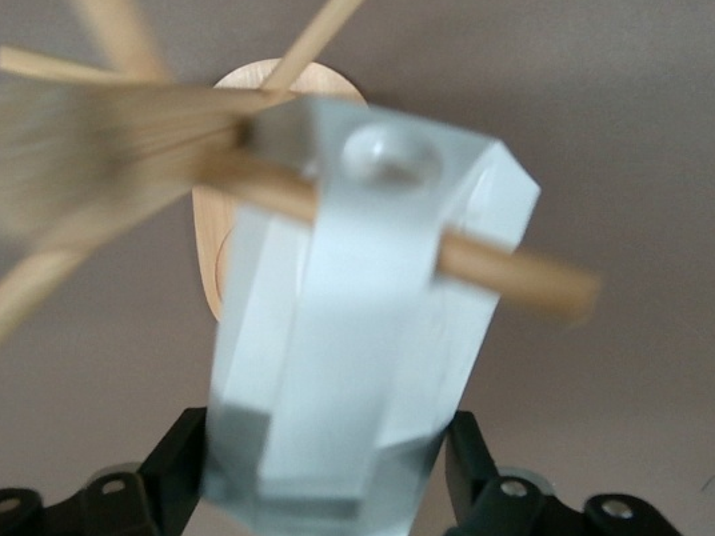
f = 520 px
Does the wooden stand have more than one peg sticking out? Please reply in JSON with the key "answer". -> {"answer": "yes"}
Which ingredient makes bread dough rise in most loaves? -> Yeast
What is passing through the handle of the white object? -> A wooden peg is passing through its handle.
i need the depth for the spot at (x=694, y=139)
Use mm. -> Maybe 371 millimeters.
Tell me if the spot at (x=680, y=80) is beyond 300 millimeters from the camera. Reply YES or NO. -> YES
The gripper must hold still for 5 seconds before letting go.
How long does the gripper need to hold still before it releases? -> 5 seconds
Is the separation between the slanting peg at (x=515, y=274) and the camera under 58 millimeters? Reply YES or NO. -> NO
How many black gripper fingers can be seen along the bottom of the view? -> There are two black gripper fingers.
